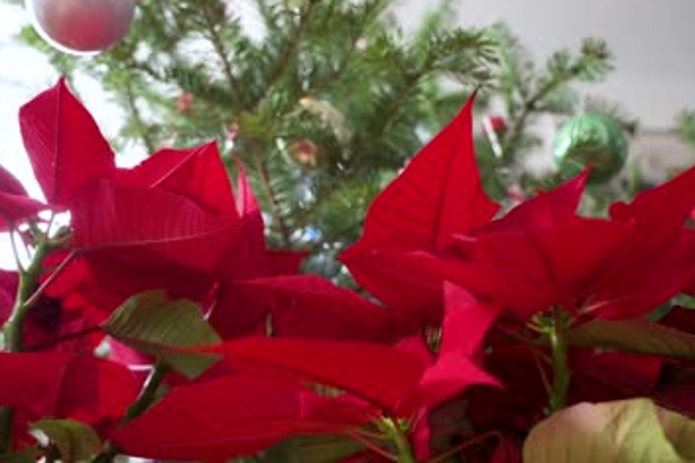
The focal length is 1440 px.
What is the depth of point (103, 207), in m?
0.708
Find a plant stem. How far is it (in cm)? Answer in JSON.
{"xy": [560, 361], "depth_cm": 68.0}
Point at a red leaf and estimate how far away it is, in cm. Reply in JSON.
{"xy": [333, 365], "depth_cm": 61.4}
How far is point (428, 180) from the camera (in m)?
0.688
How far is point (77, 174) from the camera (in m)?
0.731
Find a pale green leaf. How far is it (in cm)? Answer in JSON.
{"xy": [164, 330], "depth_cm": 70.2}
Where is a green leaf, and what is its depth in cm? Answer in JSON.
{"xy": [666, 341], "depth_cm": 67.0}
